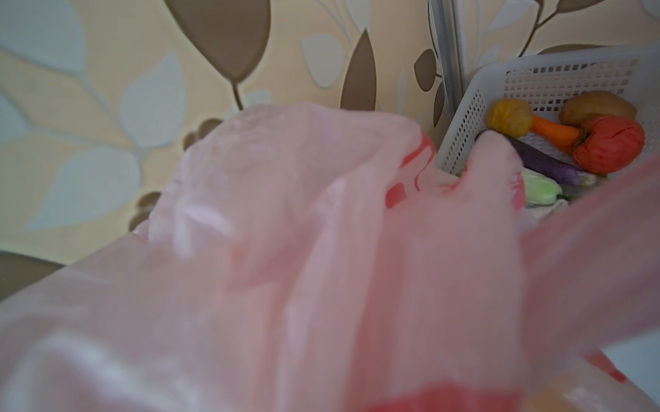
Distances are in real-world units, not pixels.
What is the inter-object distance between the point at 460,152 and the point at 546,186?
0.473ft

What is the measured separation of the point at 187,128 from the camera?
20.4cm

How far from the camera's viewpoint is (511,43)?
16.86 inches

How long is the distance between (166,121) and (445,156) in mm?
421

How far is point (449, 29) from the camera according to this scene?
0.446m

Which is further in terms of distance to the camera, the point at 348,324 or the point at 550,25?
the point at 550,25

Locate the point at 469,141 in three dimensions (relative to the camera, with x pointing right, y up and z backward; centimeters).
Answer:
(28.7, 12.5, -48.6)

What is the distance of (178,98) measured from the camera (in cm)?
19.5

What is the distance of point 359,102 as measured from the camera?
1.155 feet

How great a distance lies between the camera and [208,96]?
0.210 metres

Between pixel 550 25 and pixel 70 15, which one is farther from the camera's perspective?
pixel 550 25

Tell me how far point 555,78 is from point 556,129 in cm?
9.1

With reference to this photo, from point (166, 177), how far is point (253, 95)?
0.354 feet

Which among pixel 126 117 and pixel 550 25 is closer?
pixel 126 117

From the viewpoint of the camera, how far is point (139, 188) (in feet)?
0.625

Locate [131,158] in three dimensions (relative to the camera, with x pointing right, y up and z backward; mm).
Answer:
(-152, 34, -183)

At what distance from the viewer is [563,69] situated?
40.7cm

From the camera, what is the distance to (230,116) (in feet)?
0.743

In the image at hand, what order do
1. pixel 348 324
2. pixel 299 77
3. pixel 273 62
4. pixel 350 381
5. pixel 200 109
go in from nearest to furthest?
1. pixel 350 381
2. pixel 348 324
3. pixel 200 109
4. pixel 273 62
5. pixel 299 77

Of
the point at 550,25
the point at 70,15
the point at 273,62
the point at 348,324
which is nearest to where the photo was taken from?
the point at 348,324

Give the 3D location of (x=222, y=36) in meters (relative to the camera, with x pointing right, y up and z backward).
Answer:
(-0.093, 0.138, -0.207)

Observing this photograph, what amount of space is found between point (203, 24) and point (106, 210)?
0.157 metres

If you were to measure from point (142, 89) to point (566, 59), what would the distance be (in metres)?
0.602
